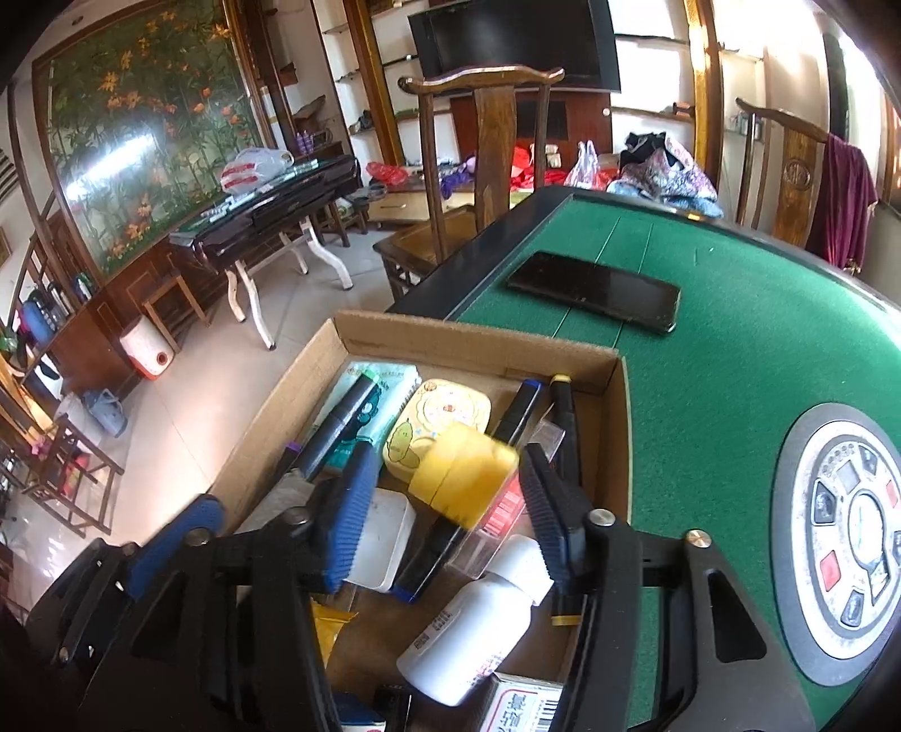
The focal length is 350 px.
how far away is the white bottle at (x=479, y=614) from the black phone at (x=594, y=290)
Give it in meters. roughly 0.260 m
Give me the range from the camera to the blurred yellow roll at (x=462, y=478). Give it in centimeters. Roughly 14.1 cm.
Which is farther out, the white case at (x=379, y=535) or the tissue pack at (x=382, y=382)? Probably the tissue pack.
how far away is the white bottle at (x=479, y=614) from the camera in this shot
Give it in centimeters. The depth is 10.3 cm.
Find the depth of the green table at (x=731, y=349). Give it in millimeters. That's 211 mm.
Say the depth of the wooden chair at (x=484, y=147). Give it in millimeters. The camera is 662 mm from the wooden chair at (x=484, y=147).
